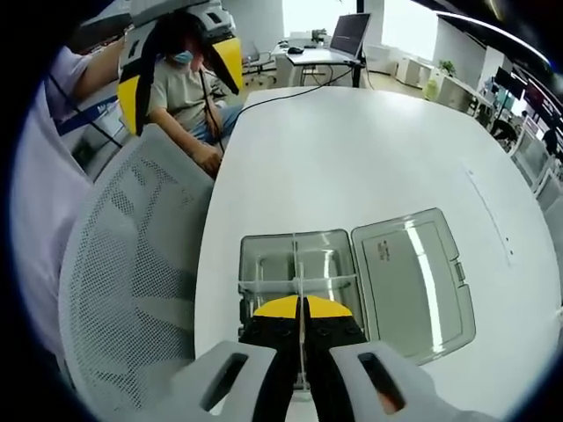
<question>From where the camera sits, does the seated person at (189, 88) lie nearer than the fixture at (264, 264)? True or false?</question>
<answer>False</answer>
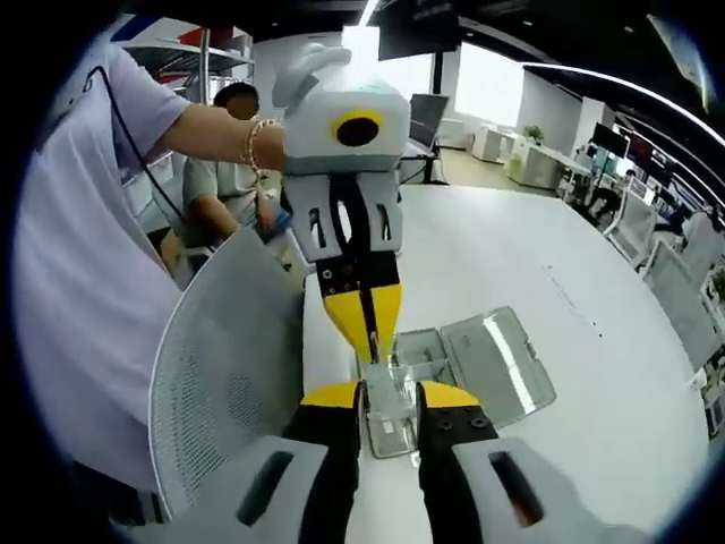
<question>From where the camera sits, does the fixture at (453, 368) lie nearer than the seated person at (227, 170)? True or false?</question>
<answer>True</answer>
